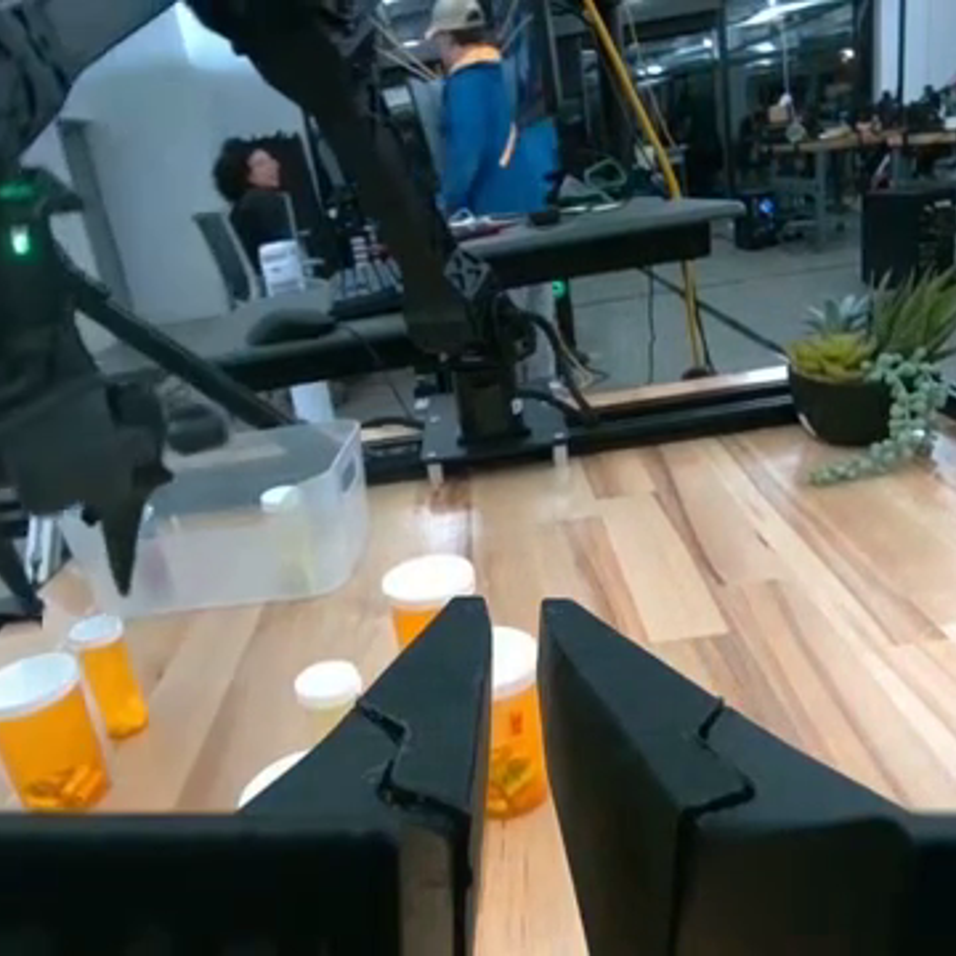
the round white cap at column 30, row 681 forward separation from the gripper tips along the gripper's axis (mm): 236
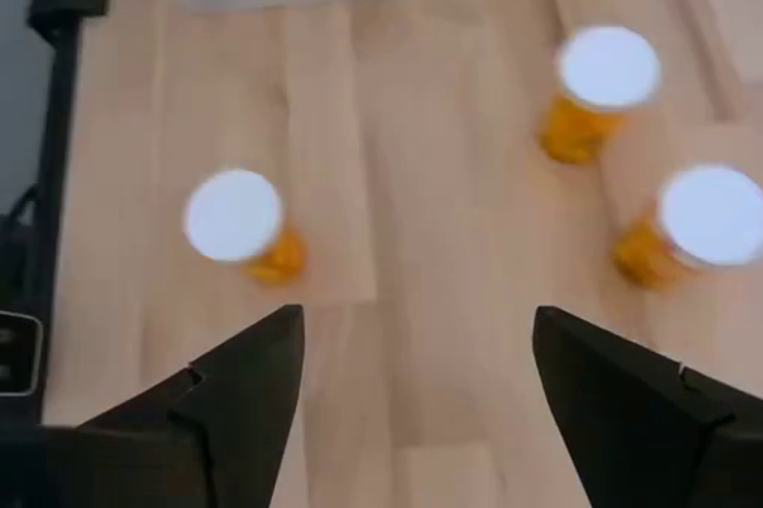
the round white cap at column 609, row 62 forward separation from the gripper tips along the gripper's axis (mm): 148
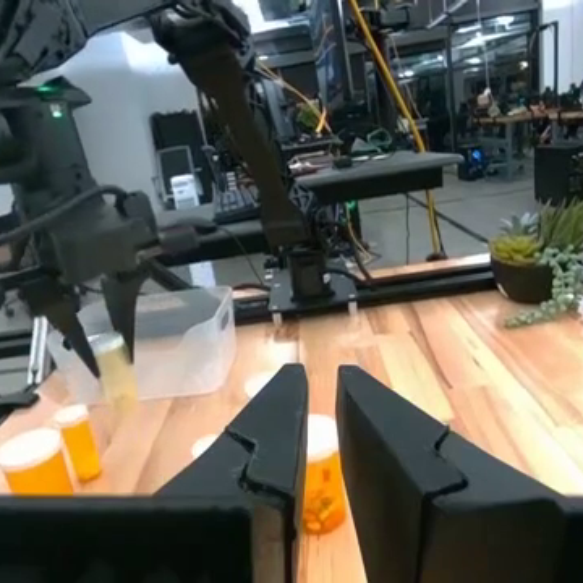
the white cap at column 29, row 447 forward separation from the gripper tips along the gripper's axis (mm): 229
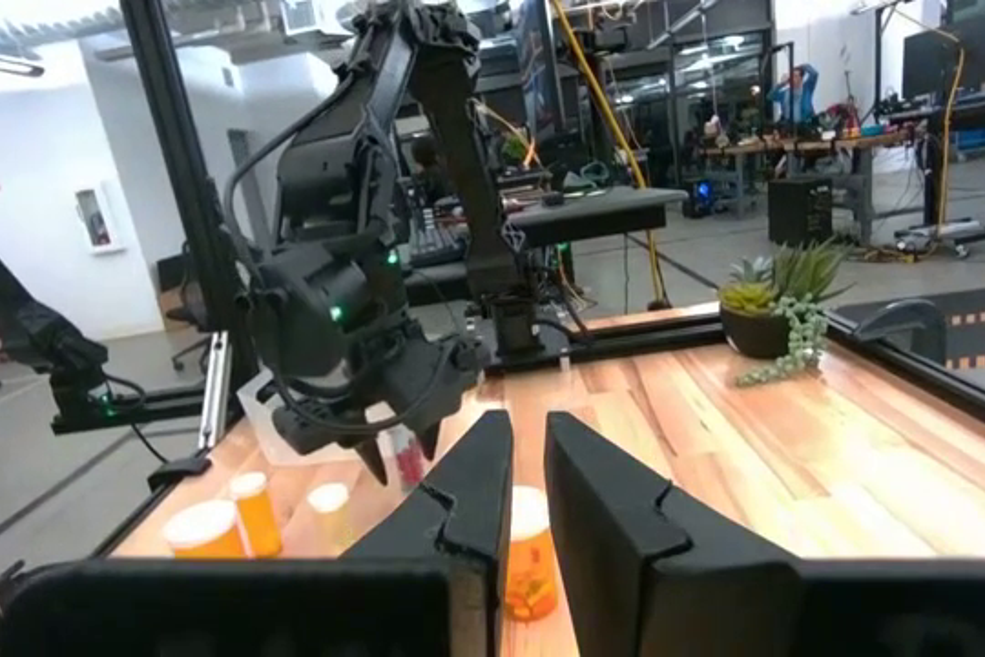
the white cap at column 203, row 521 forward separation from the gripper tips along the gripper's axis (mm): 226
